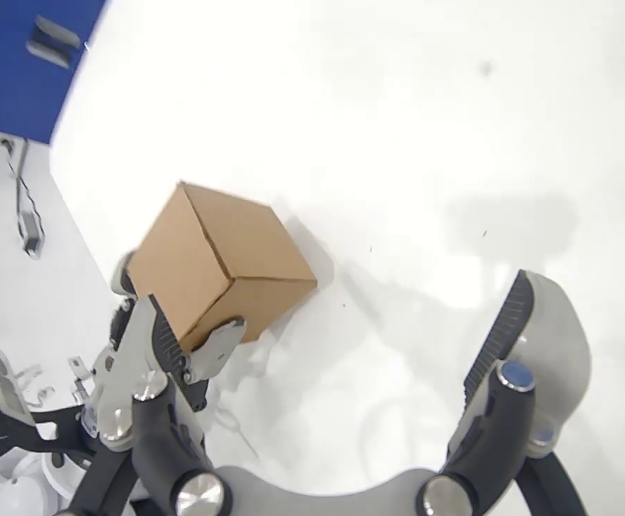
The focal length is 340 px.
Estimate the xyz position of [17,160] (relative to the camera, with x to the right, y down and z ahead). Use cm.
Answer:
(-200.6, -67.3, 224.2)

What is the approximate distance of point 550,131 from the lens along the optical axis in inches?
7.45

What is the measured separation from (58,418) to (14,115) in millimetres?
1015

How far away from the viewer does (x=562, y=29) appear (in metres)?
0.188

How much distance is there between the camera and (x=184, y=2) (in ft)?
1.236

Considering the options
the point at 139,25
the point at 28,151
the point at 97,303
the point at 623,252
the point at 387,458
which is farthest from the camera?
the point at 28,151

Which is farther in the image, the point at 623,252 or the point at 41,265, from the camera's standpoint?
the point at 41,265

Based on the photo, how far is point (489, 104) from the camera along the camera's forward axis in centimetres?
20.7

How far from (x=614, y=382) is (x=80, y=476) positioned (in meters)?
0.350

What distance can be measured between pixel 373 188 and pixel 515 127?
0.094 meters

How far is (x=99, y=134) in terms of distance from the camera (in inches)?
17.73

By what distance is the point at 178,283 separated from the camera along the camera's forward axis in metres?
0.201

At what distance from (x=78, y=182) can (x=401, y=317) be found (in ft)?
1.598

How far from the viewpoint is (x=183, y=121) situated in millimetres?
362

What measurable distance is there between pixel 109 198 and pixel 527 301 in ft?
1.547

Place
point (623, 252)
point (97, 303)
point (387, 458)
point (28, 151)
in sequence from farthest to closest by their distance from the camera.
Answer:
1. point (28, 151)
2. point (97, 303)
3. point (387, 458)
4. point (623, 252)

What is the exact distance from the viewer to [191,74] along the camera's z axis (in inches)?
14.22

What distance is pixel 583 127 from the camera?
0.181 meters

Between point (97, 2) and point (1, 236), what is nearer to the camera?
point (97, 2)

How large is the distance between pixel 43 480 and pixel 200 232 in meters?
0.247

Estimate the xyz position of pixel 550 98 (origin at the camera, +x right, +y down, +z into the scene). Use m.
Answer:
(0.141, -0.093, 0.190)

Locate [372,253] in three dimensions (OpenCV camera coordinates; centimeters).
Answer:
(4.7, -0.4, 24.3)

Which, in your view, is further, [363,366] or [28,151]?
[28,151]
